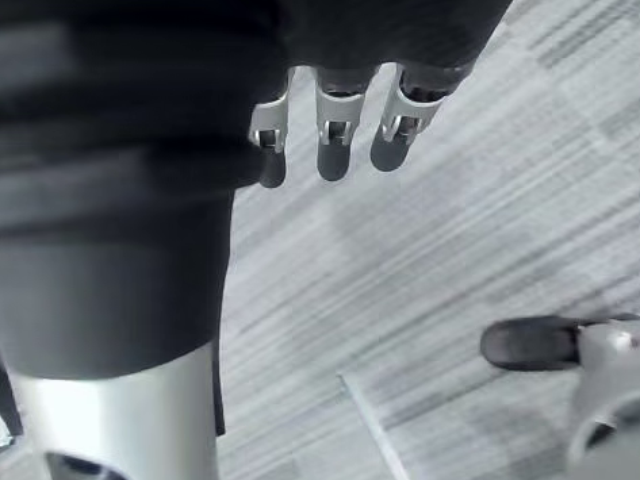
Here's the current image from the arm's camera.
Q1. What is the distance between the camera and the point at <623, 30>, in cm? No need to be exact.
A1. approximately 56 centimetres

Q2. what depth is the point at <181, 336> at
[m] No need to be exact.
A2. approximately 0.06 metres

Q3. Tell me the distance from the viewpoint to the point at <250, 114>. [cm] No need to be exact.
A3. approximately 6 centimetres

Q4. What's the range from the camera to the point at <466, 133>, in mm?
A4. approximately 613 millimetres

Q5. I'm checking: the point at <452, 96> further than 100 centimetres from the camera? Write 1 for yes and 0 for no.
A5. 0

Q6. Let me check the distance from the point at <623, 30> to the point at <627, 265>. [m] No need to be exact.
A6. approximately 0.29 metres

